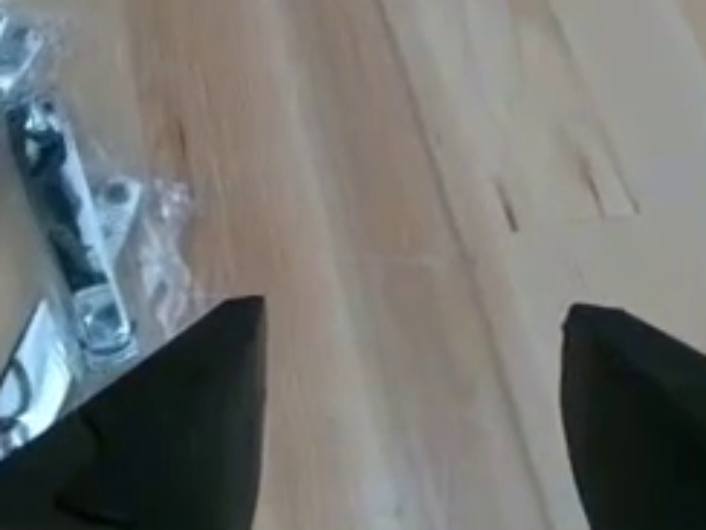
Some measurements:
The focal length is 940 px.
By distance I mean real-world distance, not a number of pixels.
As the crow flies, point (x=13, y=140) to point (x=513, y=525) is 15.4 cm.
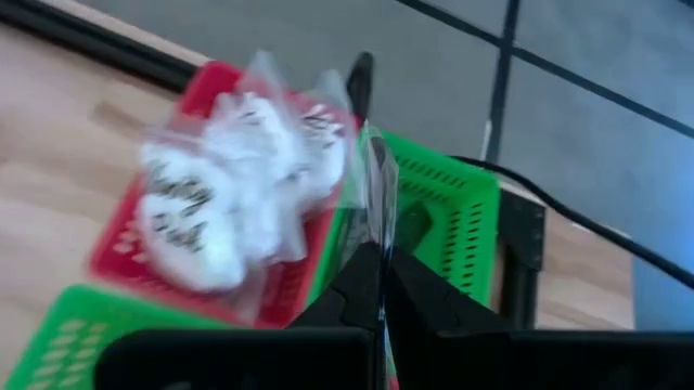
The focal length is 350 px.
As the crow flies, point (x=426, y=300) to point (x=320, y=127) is 16.7 cm.
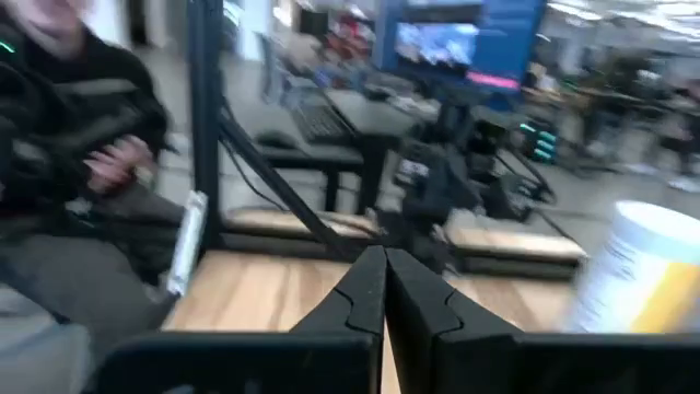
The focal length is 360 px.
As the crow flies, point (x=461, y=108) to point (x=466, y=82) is 55.9 cm.
